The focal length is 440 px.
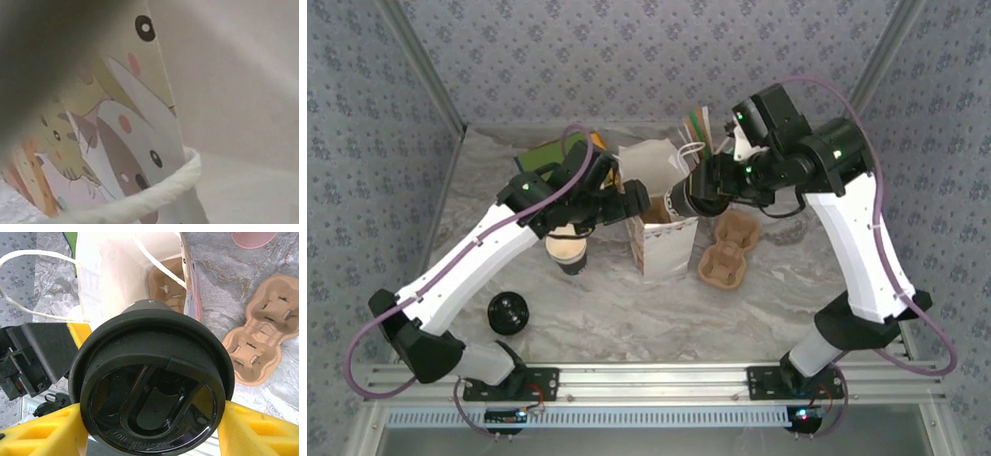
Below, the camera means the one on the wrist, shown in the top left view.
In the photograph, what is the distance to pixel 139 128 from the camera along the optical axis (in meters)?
0.106

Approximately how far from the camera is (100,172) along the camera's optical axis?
13.8 centimetres

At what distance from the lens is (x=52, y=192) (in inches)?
7.61

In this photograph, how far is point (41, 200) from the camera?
21.8cm

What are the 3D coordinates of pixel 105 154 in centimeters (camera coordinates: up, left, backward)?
(-1.2, 1.3, -12.8)

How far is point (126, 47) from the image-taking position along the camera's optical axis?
98 mm

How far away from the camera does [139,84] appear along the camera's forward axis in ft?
0.325

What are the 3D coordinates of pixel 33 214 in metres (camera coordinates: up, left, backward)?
(-0.084, 0.096, -0.360)

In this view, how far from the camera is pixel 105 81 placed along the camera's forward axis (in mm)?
110

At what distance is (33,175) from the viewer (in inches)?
8.31

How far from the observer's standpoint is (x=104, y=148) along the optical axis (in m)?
0.127
